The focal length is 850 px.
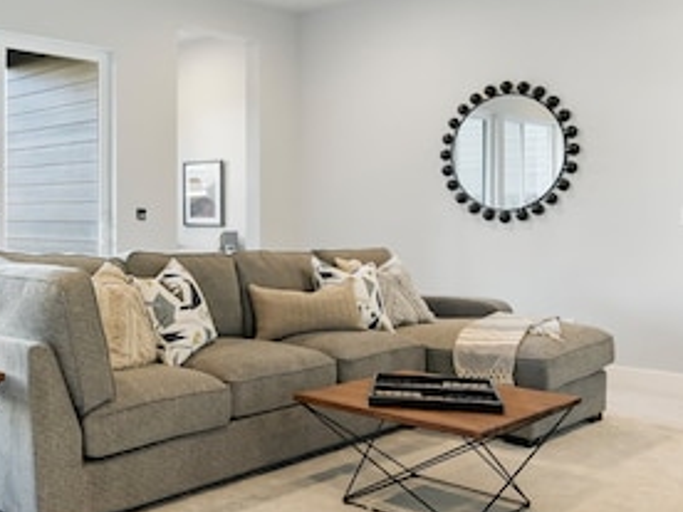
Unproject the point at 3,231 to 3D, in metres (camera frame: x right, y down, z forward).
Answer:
(-2.16, -0.15, 5.13)

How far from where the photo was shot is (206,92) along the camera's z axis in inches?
299

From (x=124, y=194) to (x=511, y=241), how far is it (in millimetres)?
2697

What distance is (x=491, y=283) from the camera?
249 inches

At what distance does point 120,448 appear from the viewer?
2.83m

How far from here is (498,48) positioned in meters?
6.23

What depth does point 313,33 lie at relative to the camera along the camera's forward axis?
7.22 m

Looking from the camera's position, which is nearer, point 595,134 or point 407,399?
point 407,399

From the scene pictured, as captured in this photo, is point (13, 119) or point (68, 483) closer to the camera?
point (68, 483)

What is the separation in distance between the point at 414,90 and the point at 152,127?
204cm

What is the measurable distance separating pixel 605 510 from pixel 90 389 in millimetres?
1881

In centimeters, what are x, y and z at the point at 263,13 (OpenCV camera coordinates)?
(-66, -201, 696)

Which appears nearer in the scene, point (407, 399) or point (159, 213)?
point (407, 399)

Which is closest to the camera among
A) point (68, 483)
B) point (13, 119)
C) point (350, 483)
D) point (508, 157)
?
point (68, 483)

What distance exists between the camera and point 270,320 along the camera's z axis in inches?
165

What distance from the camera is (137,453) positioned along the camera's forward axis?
115 inches

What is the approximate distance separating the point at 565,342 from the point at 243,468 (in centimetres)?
181

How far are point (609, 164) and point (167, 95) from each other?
298 centimetres

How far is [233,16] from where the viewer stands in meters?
6.66

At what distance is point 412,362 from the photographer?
172 inches

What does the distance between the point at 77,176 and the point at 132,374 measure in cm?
287

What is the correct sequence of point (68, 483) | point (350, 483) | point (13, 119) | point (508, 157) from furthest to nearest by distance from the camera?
point (508, 157)
point (13, 119)
point (350, 483)
point (68, 483)

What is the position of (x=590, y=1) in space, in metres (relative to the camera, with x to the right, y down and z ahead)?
(1.55, -1.66, 5.85)
